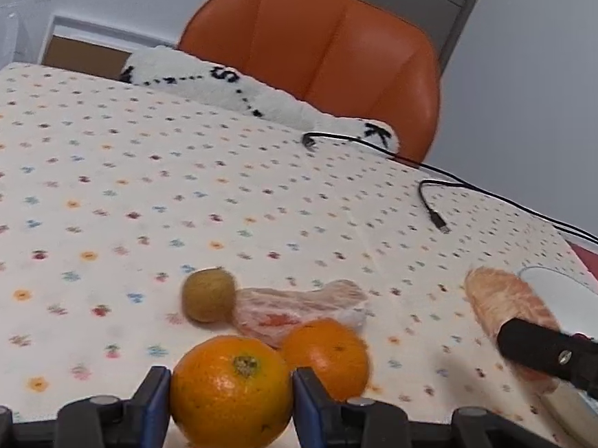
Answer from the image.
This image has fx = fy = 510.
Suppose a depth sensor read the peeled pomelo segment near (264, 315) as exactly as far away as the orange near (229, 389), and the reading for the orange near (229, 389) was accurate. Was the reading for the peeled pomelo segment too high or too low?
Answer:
too low
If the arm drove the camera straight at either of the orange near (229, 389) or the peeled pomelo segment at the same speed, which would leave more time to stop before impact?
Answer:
the peeled pomelo segment
